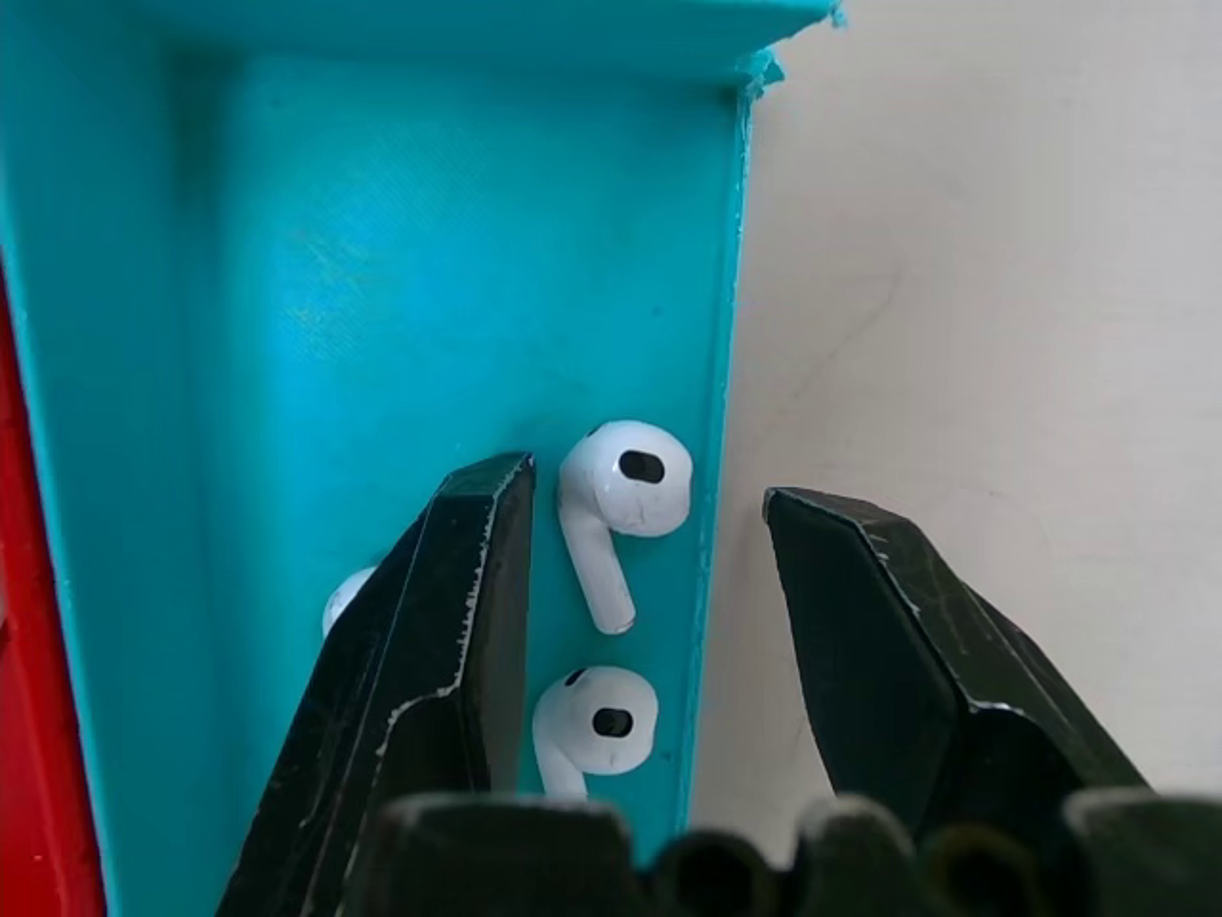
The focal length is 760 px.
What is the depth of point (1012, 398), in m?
0.11
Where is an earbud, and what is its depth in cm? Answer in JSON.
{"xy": [615, 486], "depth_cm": 9.6}
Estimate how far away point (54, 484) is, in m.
0.07
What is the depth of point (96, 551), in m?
0.08
